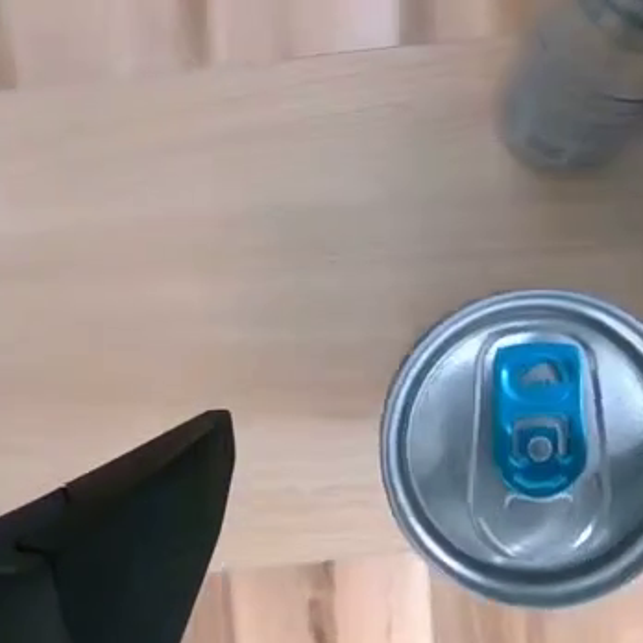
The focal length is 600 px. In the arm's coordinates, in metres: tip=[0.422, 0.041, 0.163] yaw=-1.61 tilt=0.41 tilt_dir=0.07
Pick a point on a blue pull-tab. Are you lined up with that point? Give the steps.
Blue pull-tab: pixel (540, 436)
Going straight down, the gripper lands at: (468, 434)
Error right in the image ≈ 0.010 m
Error up in the image ≈ 0.001 m
Image right, in the arm's axes = (cos(yaw), sin(yaw)) = (cos(-1.61), sin(-1.61)) = (-0.039, -0.999)
Image up, in the arm's axes = (-sin(yaw), cos(yaw)) = (0.999, -0.039)
Move = error right × image right + error up × image up = 0.010 × (-0.039, -0.999) + 0.001 × (0.999, -0.039) = (0.001, -0.010) m
Target = tip + move = (0.422, 0.041) + (0.001, -0.010) = (0.423, 0.031) m
Length of the move = √(0.001² + (-0.010)²) = 0.010 m
Lined up (within 0.02 m)? 0.010 < 0.02, so yes
